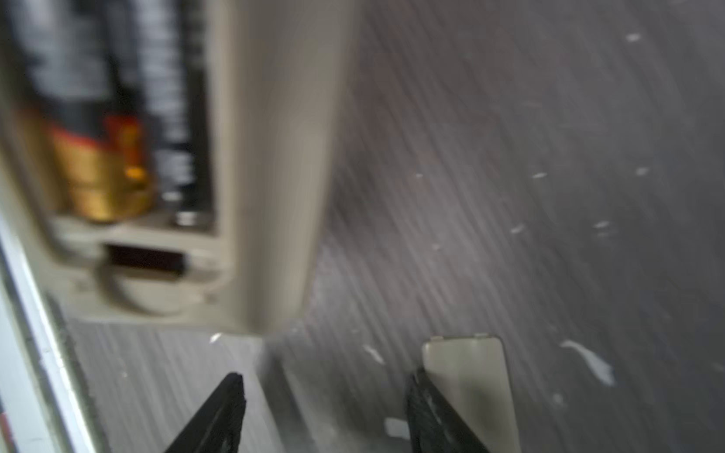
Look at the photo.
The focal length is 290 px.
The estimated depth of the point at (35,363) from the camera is 114 millimeters.
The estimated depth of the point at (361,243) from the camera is 101 millimeters.
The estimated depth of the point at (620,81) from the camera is 94 millimeters.
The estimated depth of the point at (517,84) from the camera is 96 millimeters.
